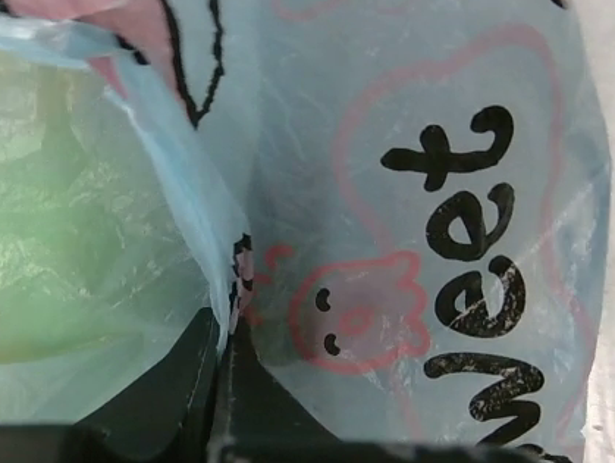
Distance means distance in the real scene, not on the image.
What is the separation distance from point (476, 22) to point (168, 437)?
202 mm

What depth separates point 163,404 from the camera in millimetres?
83

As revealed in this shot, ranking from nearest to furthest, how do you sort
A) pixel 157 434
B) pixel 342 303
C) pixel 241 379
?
pixel 157 434 < pixel 241 379 < pixel 342 303

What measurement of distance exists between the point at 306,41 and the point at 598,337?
14.9 cm

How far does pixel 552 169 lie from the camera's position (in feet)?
0.72

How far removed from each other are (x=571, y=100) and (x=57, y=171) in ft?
0.65

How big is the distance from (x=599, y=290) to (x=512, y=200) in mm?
43

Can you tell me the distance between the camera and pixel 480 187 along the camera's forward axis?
8.44 inches

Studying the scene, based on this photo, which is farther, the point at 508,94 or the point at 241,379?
the point at 508,94

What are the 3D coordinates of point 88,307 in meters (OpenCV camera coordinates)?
(-0.087, 0.030, 0.222)

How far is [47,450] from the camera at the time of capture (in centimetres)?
3.0

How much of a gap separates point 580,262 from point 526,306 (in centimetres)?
2.7

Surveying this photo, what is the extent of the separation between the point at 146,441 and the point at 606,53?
8.32 inches

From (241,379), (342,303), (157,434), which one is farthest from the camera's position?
(342,303)

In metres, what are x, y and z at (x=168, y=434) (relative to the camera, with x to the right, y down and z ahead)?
(-0.018, 0.026, 0.071)

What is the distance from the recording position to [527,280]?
0.21m

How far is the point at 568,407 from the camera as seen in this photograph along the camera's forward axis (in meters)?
0.21

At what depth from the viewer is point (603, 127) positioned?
215 mm

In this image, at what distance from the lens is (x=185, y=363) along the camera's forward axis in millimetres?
102

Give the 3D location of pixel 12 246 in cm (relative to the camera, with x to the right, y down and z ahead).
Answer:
(-12.3, 0.6, 22.8)

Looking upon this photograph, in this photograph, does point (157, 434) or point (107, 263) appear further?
point (107, 263)

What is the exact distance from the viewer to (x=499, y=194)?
21.5 cm
